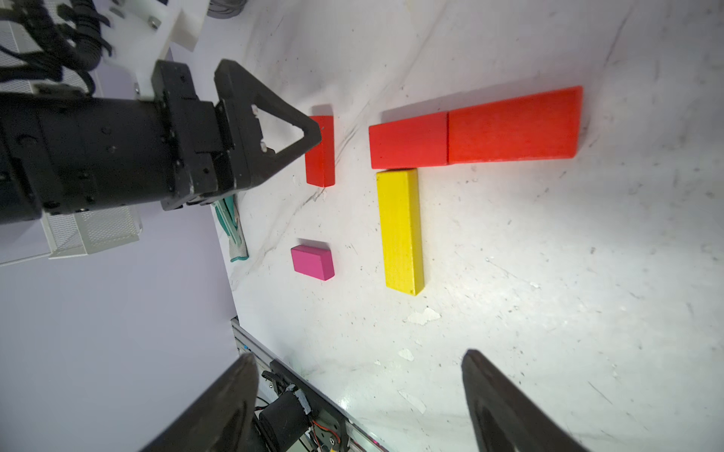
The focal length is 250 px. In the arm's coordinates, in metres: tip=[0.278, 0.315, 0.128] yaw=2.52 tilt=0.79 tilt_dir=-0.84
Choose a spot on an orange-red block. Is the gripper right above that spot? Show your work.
Orange-red block: at (320, 157)
Where the gripper would land: (476, 264)
Gap right in the image ≈ -0.141 m
Gap up in the image ≈ 0.059 m
Image right, in the arm's axes = (cos(yaw), sin(yaw)) = (cos(2.52), sin(2.52)) = (-0.813, 0.582)
Image up, in the arm's axes = (-sin(yaw), cos(yaw)) = (-0.582, -0.813)
Move = gap right × image right + gap up × image up = -0.141 × (-0.813, 0.582) + 0.059 × (-0.582, -0.813) = (0.080, -0.130) m
Goal = tip + move = (0.278, 0.315) + (0.080, -0.130) = (0.358, 0.185) m
Distance to move = √(0.080² + (-0.130)²) = 0.153 m
Lined up (within 0.02 m)? 0.153 ≥ 0.02, so no
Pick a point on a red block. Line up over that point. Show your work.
Red block: at (408, 143)
Where the gripper would land: (476, 264)
Gap right in the image ≈ -0.047 m
Gap up in the image ≈ 0.073 m
Image right, in the arm's axes = (cos(yaw), sin(yaw)) = (cos(2.52), sin(2.52)) = (-0.813, 0.582)
Image up, in the arm's axes = (-sin(yaw), cos(yaw)) = (-0.582, -0.813)
Move = gap right × image right + gap up × image up = -0.047 × (-0.813, 0.582) + 0.073 × (-0.582, -0.813) = (-0.004, -0.087) m
Goal = tip + move = (0.278, 0.315) + (-0.004, -0.087) = (0.274, 0.228) m
Distance to move = √((-0.004)² + (-0.087)²) = 0.087 m
Lined up to begin with (within 0.02 m)? 0.087 ≥ 0.02, so no
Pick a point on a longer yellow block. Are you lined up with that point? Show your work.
Longer yellow block: at (398, 195)
Where the gripper would land: (476, 264)
Gap right in the image ≈ -0.055 m
Gap up in the image ≈ 0.038 m
Image right, in the arm's axes = (cos(yaw), sin(yaw)) = (cos(2.52), sin(2.52)) = (-0.813, 0.582)
Image up, in the arm's axes = (-sin(yaw), cos(yaw)) = (-0.582, -0.813)
Move = gap right × image right + gap up × image up = -0.055 × (-0.813, 0.582) + 0.038 × (-0.582, -0.813) = (0.023, -0.063) m
Goal = tip + move = (0.278, 0.315) + (0.023, -0.063) = (0.301, 0.252) m
Distance to move = √(0.023² + (-0.063)²) = 0.067 m
Lined up (within 0.02 m)? 0.067 ≥ 0.02, so no
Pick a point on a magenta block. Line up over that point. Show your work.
Magenta block: at (313, 259)
Where the gripper would land: (476, 264)
Gap right in the image ≈ -0.163 m
Gap up in the image ≈ -0.045 m
Image right, in the arm's axes = (cos(yaw), sin(yaw)) = (cos(2.52), sin(2.52)) = (-0.813, 0.582)
Image up, in the arm's axes = (-sin(yaw), cos(yaw)) = (-0.582, -0.813)
Move = gap right × image right + gap up × image up = -0.163 × (-0.813, 0.582) + (-0.045) × (-0.582, -0.813) = (0.159, -0.058) m
Goal = tip + move = (0.278, 0.315) + (0.159, -0.058) = (0.437, 0.257) m
Distance to move = √(0.159² + (-0.058)²) = 0.169 m
Lined up to begin with (within 0.02 m)? 0.169 ≥ 0.02, so no
